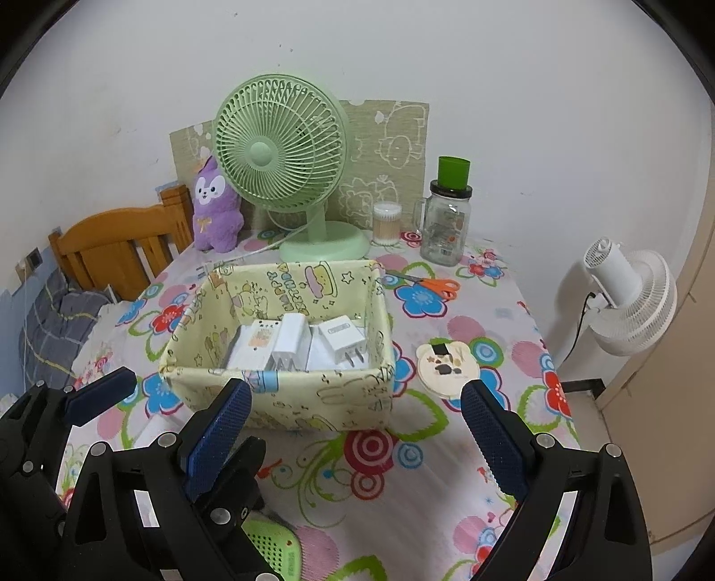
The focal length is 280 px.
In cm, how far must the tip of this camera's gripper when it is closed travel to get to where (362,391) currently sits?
7.2

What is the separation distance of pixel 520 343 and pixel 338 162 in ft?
1.138

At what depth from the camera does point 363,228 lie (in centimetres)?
60.9

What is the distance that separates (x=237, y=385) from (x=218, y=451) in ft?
0.102

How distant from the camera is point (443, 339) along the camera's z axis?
34.0 cm

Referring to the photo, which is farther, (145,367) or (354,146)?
(354,146)

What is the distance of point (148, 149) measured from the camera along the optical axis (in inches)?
18.98

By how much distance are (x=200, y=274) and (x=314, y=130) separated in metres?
0.350

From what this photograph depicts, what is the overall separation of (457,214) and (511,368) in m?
0.257

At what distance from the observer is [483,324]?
35.9cm

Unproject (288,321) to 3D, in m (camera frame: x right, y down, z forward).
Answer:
(-0.075, 0.017, 0.300)

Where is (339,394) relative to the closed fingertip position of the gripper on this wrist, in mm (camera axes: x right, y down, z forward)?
(-12, 29, 67)

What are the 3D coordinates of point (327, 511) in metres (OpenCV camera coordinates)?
(-0.024, 0.176, 0.188)

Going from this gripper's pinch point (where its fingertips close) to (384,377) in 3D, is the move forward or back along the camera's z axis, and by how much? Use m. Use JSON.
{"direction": "forward", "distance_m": 0.059}

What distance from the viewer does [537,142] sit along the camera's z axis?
417 millimetres

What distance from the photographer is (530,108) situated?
1.221 feet

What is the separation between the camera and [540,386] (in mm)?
271

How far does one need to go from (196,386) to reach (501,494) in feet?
0.932

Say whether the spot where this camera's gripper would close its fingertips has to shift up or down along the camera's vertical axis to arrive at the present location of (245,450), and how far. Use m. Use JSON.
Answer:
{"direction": "down", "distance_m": 0.023}

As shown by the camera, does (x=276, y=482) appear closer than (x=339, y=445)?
Yes

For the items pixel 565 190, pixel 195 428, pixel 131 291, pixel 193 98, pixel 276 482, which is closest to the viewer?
pixel 195 428

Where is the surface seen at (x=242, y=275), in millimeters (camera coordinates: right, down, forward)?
(-132, -36, 303)

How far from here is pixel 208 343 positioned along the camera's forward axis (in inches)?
10.56

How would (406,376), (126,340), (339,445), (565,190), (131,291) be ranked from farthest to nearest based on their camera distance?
(131,291) → (565,190) → (126,340) → (406,376) → (339,445)

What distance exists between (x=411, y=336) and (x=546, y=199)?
1.631 ft

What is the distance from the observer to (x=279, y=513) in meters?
0.184
